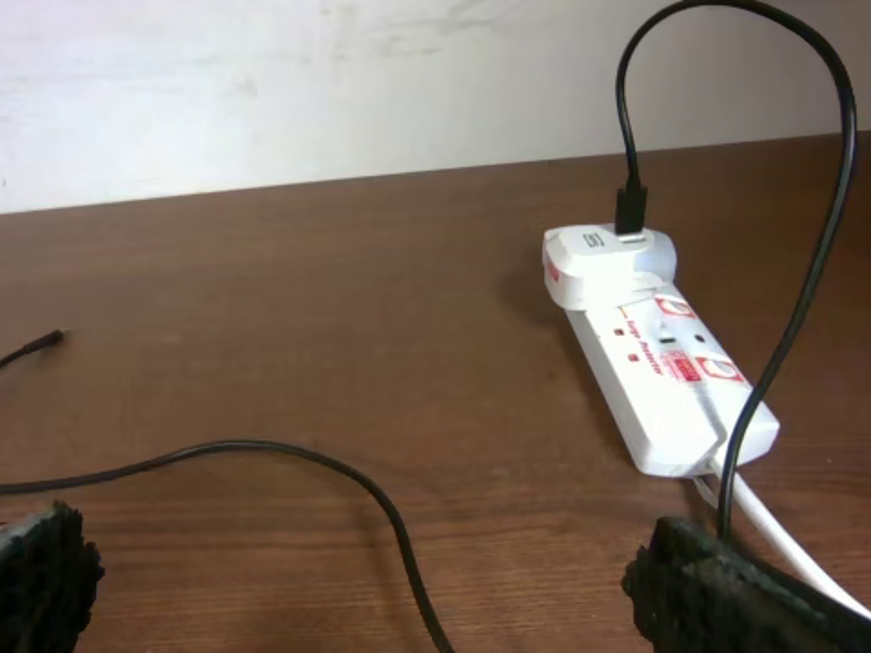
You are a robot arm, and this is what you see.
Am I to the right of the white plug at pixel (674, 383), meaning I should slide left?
no
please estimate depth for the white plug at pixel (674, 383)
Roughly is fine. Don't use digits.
two hundred ninety-two millimetres
